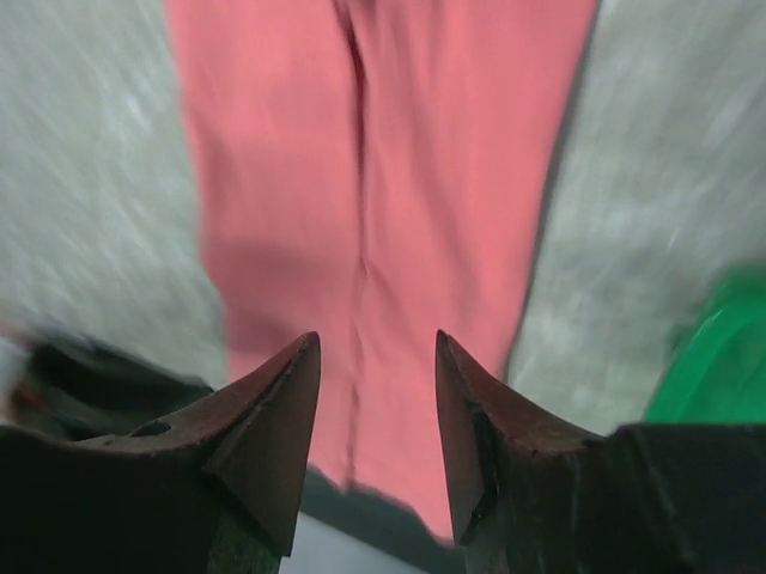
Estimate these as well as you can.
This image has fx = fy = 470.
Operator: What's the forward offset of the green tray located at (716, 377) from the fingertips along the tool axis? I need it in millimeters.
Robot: 38 mm
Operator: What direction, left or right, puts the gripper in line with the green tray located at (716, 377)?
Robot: right
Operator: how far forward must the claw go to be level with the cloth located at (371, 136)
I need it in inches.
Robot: 6.3 in
